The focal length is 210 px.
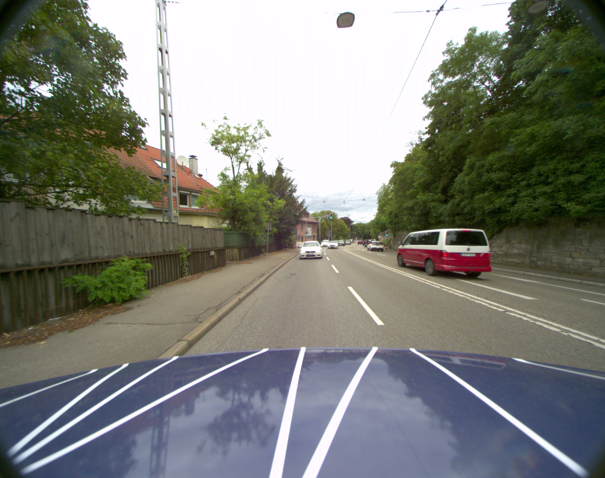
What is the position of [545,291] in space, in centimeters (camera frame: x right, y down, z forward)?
(843, 176, 741)

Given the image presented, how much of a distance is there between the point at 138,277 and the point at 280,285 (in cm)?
435

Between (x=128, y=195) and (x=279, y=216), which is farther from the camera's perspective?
(x=279, y=216)

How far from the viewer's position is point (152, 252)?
616 centimetres

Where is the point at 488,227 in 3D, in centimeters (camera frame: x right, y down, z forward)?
(1174, -85, 1352)

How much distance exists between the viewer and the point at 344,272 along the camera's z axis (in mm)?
11687

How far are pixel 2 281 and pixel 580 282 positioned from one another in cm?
1647

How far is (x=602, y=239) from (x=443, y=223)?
10.6 meters

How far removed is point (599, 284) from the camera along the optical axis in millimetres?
8059

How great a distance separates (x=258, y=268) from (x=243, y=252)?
334 cm

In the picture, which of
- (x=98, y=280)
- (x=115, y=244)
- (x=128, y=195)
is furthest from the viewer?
(x=128, y=195)

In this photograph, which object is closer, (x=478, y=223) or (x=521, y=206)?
(x=521, y=206)

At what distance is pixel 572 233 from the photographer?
9.29 m

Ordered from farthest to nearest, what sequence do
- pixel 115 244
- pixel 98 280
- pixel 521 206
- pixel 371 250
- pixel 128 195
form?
pixel 371 250
pixel 521 206
pixel 128 195
pixel 115 244
pixel 98 280

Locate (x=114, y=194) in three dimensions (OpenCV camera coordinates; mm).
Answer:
(-5409, -1336, 6085)

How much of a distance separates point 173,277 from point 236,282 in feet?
6.66

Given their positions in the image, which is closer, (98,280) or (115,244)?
(98,280)

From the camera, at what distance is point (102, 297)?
4235 mm

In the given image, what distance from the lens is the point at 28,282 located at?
11.2ft

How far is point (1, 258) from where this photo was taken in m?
3.13

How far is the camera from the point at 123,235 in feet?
17.1

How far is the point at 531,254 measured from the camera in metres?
11.0

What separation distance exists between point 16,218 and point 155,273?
326 centimetres
